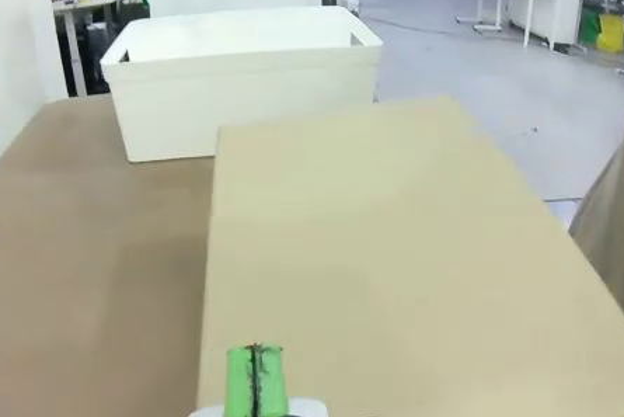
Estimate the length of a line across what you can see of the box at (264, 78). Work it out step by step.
True size ≈ 33.1 cm
Edge pixels: (112, 93), (376, 68)
Size in pixels = √((376 − 112)² + (93 − 68)²) = 265 px
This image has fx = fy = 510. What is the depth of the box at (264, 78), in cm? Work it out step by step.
Distance from the camera = focal length × true size / size in pixels = 510 × 33.1 / 265 = 63.7 cm
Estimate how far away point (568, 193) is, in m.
2.163
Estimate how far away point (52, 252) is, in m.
0.511
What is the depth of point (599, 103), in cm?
312.7
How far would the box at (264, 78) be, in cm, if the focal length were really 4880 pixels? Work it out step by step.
Distance from the camera = focal length × true size / size in pixels = 4880 × 33.1 / 265 = 609.5 cm
